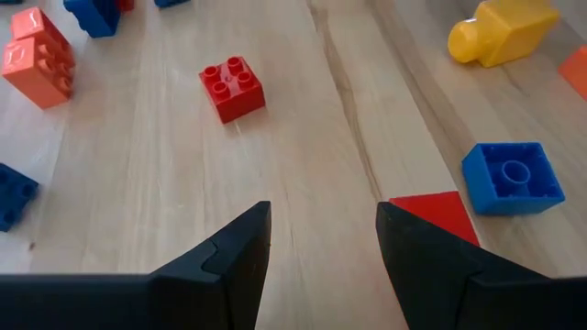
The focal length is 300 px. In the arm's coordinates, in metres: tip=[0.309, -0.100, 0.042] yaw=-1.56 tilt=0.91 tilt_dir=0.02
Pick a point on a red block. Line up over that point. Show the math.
Red block: pixel (232, 87)
Where the gripper would land: (318, 256)
Offset right in the image: about -0.050 m
Offset up in the image: about 0.099 m
Image right, in the arm's axes = (cos(yaw), sin(yaw)) = (cos(-1.56), sin(-1.56)) = (0.011, -1.000)
Image up, in the arm's axes = (-sin(yaw), cos(yaw)) = (1.000, 0.011)
Move = offset right * image right + offset up * image up = -0.050 * (0.011, -1.000) + 0.099 * (1.000, 0.011) = (0.098, 0.051) m
New position = tip + move = (0.309, -0.100) + (0.098, 0.051) = (0.407, -0.049) m
Distance to move = sqrt(0.098^2 + 0.051^2) = 0.110 m
Lined up before moving (within 0.02 m)? 0.110 >= 0.02, so no
